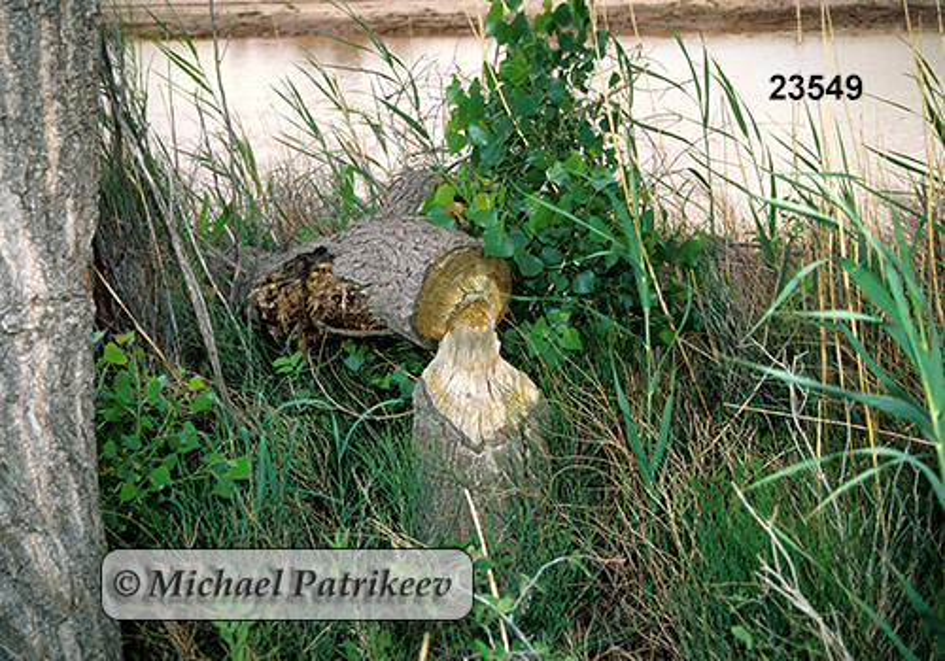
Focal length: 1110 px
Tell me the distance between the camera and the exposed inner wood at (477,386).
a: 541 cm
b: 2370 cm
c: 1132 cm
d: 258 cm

d

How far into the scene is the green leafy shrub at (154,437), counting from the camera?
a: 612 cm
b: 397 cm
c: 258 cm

c

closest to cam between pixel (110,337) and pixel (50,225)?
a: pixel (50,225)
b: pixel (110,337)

a

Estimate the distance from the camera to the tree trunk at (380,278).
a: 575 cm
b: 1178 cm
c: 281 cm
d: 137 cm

c

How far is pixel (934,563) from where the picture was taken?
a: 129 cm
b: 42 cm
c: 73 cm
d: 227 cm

d

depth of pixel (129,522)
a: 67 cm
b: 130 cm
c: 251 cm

c

